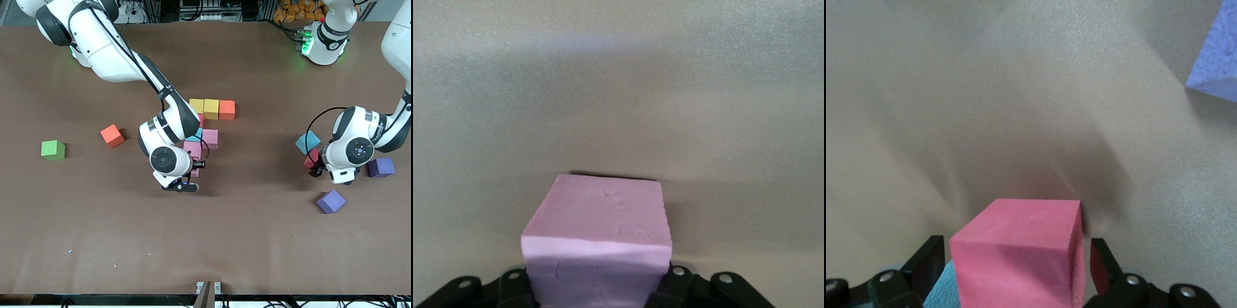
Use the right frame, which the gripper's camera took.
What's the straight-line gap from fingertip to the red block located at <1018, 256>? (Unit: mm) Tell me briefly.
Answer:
The distance separating the red block located at <1018, 256> from the fingertips is 53 millimetres.
